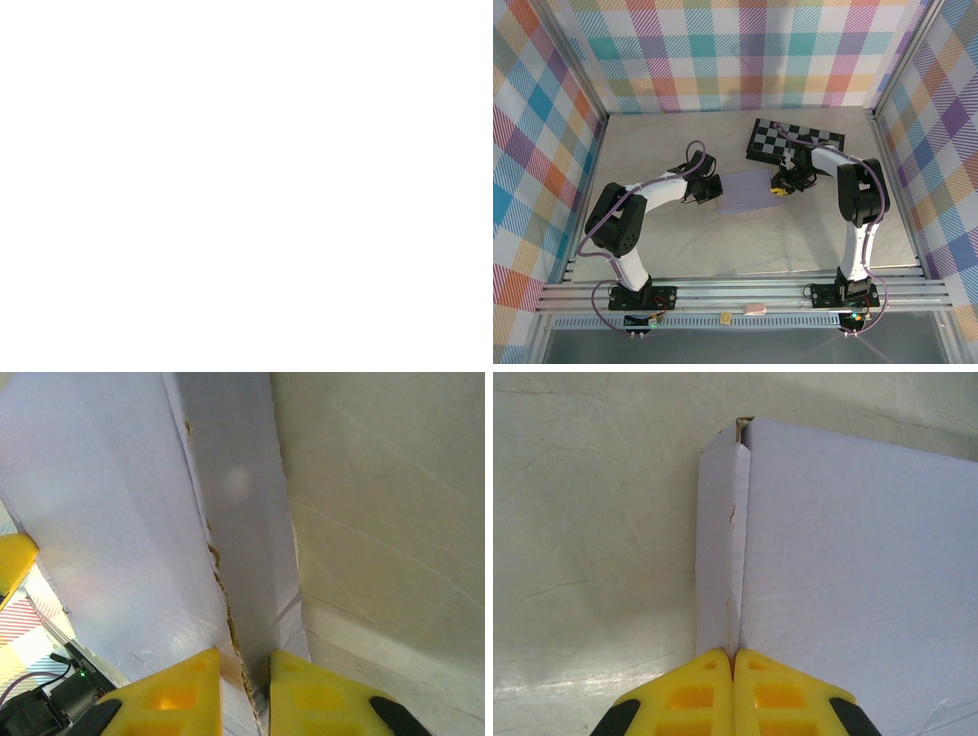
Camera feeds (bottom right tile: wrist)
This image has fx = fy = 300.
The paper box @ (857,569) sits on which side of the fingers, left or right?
right

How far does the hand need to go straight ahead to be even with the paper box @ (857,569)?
28 mm

